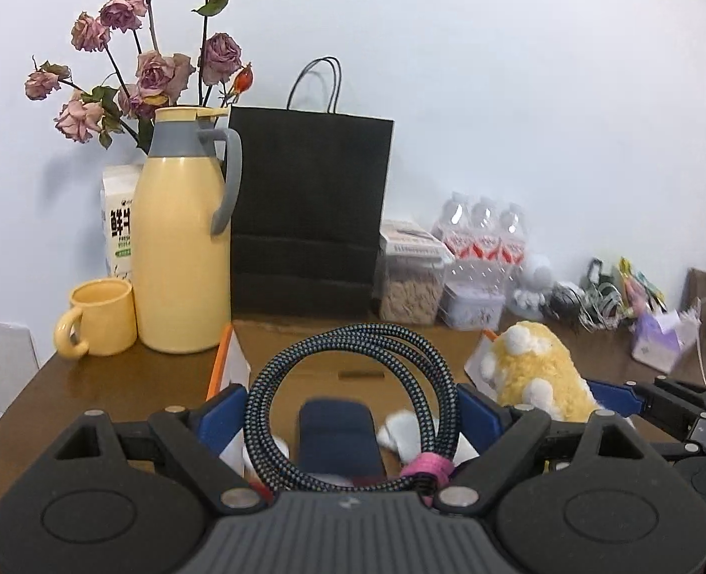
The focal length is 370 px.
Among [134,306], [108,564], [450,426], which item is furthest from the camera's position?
[134,306]

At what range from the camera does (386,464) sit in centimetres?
32.3

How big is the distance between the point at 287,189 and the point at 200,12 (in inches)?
11.77

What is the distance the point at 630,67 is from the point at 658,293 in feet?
1.993

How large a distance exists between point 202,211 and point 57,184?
0.484m

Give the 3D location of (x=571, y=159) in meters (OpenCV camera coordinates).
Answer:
(0.482, -0.284, 0.688)

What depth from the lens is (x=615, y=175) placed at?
709 millimetres

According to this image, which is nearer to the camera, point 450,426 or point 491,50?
point 450,426

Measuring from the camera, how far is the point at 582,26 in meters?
0.573

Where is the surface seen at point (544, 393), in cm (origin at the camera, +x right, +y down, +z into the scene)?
(10.0, 5.5, 17.0)

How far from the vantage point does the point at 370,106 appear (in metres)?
0.618

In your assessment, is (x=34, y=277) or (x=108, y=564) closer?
(x=108, y=564)

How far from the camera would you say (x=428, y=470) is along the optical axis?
11.4 centimetres

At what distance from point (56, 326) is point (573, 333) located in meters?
0.887

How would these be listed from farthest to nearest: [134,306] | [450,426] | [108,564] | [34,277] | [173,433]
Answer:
[34,277]
[134,306]
[450,426]
[173,433]
[108,564]

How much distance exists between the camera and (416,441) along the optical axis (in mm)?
339

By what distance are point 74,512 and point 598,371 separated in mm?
694

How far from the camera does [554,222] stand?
0.737 m

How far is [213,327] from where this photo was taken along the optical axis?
0.473m

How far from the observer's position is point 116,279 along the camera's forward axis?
1.517 feet

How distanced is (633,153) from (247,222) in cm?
90.3

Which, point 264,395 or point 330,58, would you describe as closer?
point 264,395

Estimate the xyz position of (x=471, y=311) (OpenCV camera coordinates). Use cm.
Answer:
(20.7, 4.3, 63.1)
